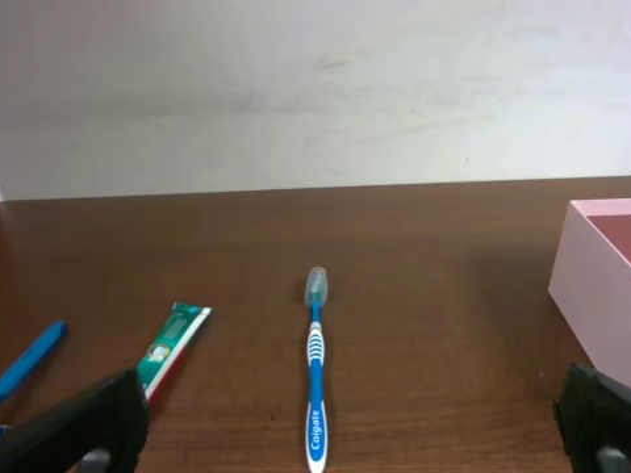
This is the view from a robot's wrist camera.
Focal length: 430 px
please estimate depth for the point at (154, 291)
44.0 centimeters.
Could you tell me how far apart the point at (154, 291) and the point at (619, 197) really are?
Looks like 57.9 centimeters.
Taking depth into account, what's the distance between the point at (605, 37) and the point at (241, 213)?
approx 51.5 centimeters
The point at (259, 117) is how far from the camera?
Somewhere near 58.8 centimeters.
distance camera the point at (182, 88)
About 57.6 centimeters from the camera.
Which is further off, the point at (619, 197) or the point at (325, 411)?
the point at (619, 197)
